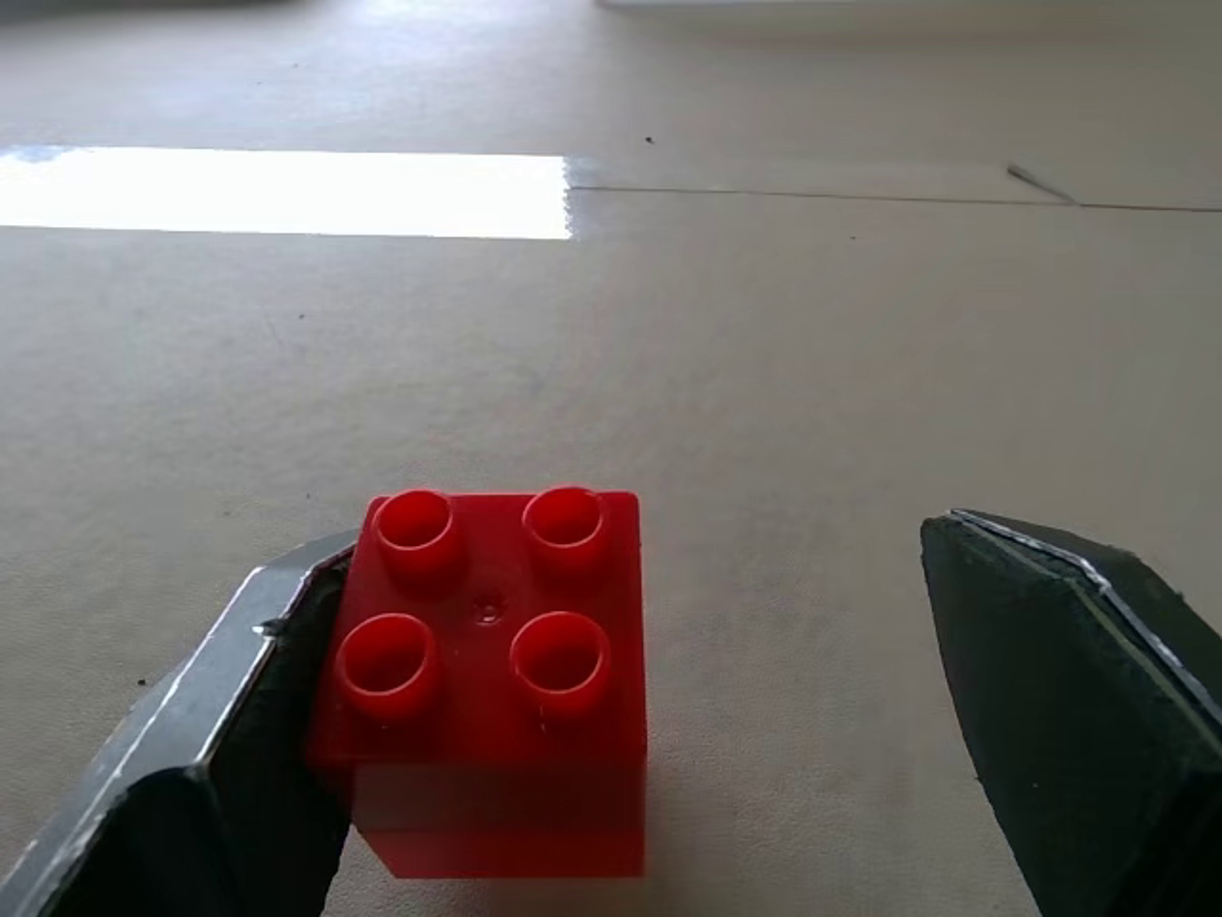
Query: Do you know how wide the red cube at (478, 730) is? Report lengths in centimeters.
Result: ~3.2 cm
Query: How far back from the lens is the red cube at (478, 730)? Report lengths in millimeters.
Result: ~70 mm
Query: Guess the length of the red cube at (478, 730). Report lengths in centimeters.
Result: ~4.5 cm
